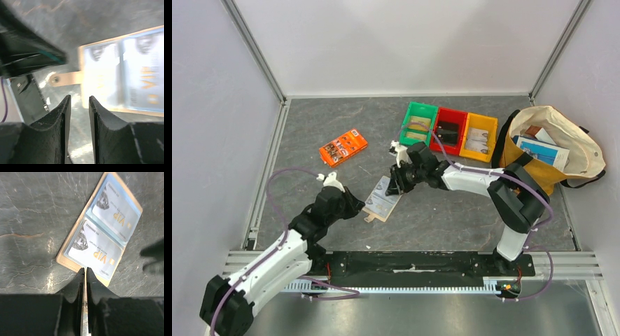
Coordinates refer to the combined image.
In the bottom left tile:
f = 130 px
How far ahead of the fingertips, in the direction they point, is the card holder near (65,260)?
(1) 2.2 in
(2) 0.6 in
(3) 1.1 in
3
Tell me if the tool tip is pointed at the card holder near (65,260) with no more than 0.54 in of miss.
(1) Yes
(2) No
2
